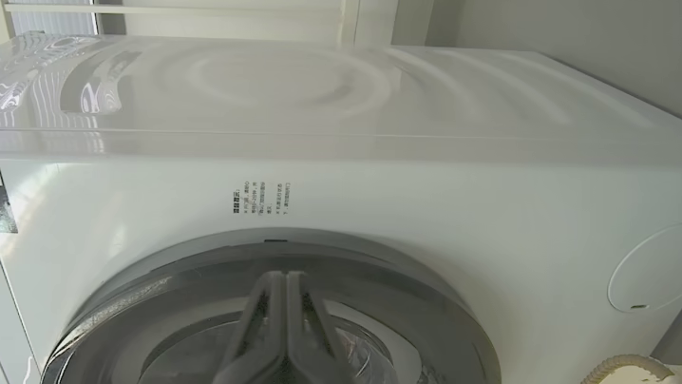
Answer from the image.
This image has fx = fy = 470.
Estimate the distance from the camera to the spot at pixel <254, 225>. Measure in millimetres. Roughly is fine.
360 millimeters
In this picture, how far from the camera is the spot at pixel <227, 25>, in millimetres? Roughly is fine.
1014 millimeters
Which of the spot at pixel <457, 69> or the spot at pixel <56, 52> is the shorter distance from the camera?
The spot at pixel <56, 52>
